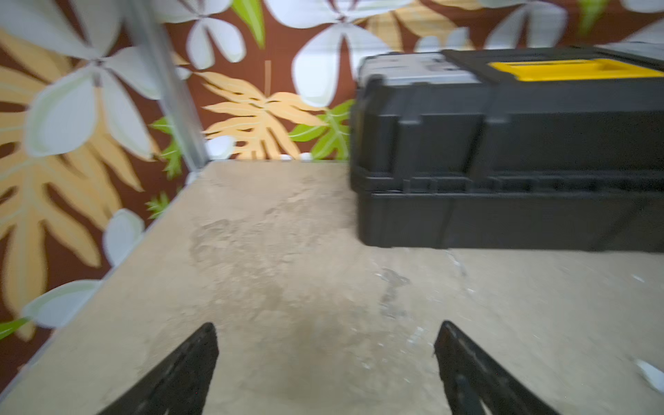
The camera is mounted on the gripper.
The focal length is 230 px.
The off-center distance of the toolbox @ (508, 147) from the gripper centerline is 0.159 metres right.
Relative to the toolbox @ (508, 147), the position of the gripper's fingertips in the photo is lower.
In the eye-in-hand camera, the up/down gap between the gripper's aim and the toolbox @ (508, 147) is 0.036 metres up.
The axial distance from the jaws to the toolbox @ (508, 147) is 0.142 metres.
